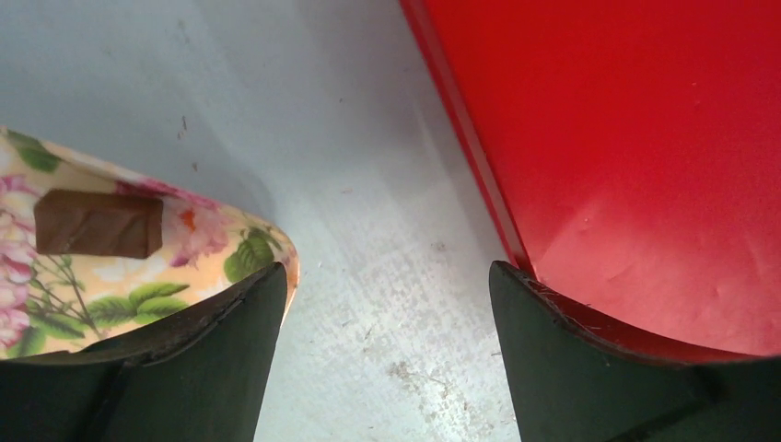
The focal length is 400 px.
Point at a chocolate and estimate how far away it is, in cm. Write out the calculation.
Position in the image: (99, 225)
Edge pixels: (96, 255), (99, 194)
Apparent span = sqrt((99 - 96)**2 + (255 - 194)**2) = 61 px
True span ~ 2.2 cm
Depth = focal length * true span / apparent span = 400 * 2.2 / 61 = 14.4 cm
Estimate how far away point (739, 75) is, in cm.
17.5
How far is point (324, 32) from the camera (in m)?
0.15
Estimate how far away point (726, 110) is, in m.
0.18
